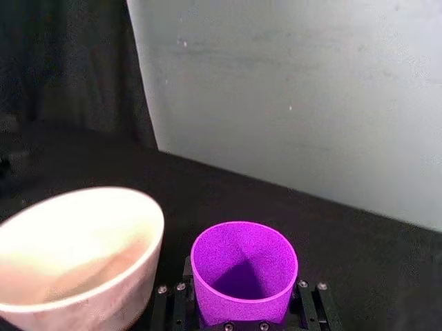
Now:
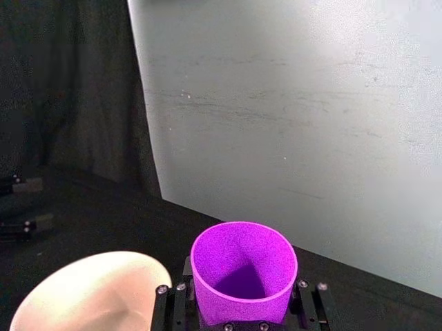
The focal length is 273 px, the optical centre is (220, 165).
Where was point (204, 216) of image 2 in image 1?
[201, 164]
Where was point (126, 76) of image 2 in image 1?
[115, 22]
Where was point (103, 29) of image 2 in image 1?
out of view
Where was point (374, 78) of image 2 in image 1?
[395, 7]
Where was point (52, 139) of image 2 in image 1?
[39, 94]
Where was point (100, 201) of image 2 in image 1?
[92, 153]
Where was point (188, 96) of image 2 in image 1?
[185, 44]
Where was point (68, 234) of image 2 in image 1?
[57, 186]
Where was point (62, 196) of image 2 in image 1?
[51, 151]
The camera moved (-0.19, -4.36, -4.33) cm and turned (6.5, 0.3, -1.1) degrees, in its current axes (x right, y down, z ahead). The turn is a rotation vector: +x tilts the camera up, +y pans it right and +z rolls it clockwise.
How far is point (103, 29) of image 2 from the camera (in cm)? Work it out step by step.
In image 1: out of view, so can't triangulate
Depth: about 79.3 cm
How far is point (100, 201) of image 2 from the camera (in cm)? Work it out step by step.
In image 1: (92, 153)
Lens distortion: small
Without the rotation = (92, 153) rotated by (-6.5, -0.3, 1.1) degrees = (90, 182)
Shift in y = 182 - 201 = -19 px
Pixels from centre = 182 - 165 = 17 px
Depth = (focal length * move down - pixels from centre * move ahead) / shift = (273 * (-4.36) - 17 * (-4.33)) / (-19) = (-1190.28 - (-73.61)) / (-19) = -1116.67 / (-19) = 58.8 cm
